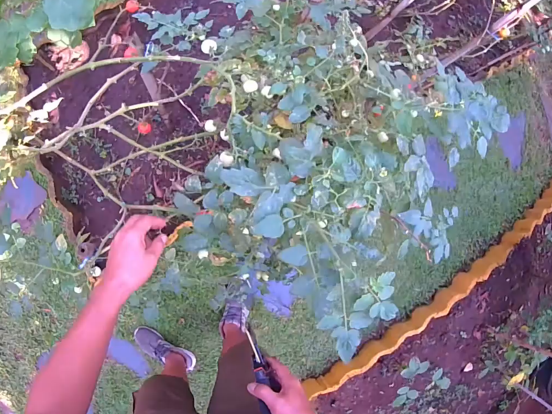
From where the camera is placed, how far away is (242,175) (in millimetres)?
417

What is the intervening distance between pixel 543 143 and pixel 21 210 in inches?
124.76

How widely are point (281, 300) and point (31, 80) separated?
1.387m

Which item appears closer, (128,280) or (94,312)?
(94,312)

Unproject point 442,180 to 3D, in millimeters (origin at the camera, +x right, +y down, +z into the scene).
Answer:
(822, -131, 1516)

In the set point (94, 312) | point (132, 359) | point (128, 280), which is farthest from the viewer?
point (132, 359)

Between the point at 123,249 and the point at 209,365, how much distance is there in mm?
1043

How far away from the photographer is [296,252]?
0.469 meters

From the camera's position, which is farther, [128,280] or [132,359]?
[132,359]

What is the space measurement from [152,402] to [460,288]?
141.6cm

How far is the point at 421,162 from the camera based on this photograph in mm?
499

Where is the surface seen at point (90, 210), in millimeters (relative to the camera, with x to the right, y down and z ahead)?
(-704, 13, 1153)

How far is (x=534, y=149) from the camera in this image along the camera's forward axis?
1.777m

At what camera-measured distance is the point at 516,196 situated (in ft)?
5.578

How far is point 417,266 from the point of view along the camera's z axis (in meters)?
1.503

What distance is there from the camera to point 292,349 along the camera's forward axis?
1.345 metres

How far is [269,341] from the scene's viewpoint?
4.276 ft

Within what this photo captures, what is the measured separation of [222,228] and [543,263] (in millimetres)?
2062

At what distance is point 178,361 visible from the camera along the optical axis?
1.153m

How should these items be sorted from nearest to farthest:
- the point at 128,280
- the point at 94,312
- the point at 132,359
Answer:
the point at 94,312 < the point at 128,280 < the point at 132,359

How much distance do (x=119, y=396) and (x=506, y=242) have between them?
2104mm

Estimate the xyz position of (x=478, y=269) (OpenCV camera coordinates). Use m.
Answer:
(1.065, 0.312, 1.507)
